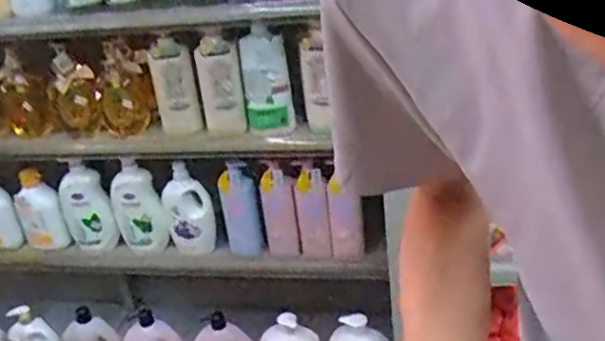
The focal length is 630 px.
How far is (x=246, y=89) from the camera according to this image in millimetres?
1261

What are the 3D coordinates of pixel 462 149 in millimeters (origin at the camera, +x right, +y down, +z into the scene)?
(93, -12, 364)

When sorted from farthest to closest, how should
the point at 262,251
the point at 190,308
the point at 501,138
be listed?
the point at 190,308 > the point at 262,251 > the point at 501,138

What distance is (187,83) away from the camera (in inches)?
50.98

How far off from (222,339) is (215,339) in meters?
0.018

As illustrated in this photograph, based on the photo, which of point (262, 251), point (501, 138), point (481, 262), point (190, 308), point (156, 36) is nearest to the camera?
point (501, 138)

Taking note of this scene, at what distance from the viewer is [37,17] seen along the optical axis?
1.216 metres

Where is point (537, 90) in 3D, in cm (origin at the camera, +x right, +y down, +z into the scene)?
(10.7, -3.6, 28.4)

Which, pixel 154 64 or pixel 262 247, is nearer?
pixel 154 64

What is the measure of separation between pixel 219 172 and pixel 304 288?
1.089 feet

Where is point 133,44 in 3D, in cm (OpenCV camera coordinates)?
(-33.9, -25.3, 126.0)

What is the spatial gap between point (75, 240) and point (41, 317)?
0.238 meters

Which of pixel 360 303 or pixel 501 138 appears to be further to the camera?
pixel 360 303

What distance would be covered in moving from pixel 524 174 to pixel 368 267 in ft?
3.652

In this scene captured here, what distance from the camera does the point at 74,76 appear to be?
4.315 ft

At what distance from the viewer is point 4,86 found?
1299 millimetres

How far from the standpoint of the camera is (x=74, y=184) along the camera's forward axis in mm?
1458

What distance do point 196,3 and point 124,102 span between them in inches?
11.10

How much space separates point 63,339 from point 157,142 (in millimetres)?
591

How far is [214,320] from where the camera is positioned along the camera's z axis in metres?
1.474

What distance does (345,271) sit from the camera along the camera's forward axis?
1.429 metres

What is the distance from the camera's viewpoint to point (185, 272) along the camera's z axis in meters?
1.470

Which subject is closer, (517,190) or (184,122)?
(517,190)
